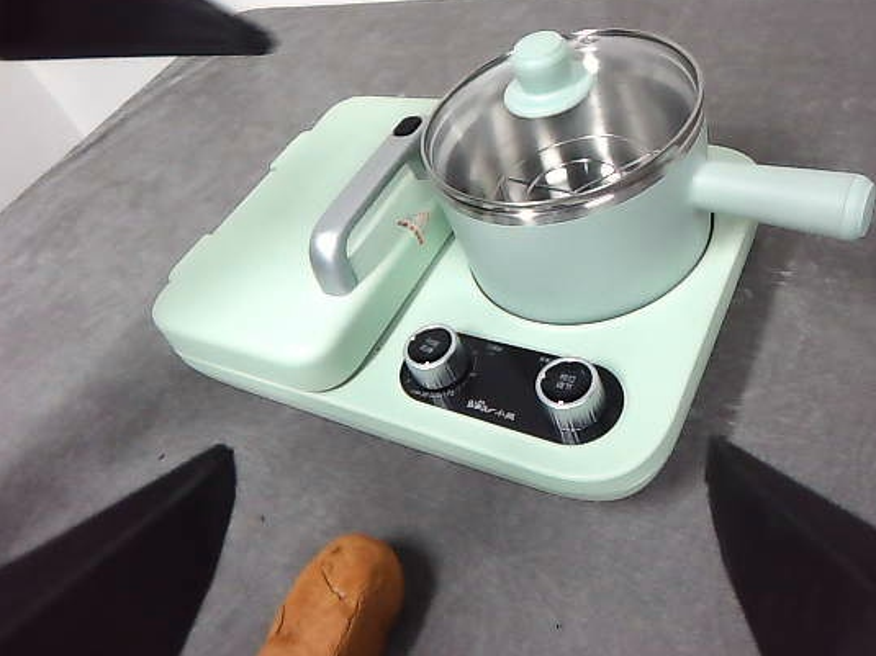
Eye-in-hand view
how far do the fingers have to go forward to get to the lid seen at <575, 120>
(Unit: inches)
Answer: Approx. 11.7 in.
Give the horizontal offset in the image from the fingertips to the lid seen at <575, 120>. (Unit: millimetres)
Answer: That's 56 mm to the right.
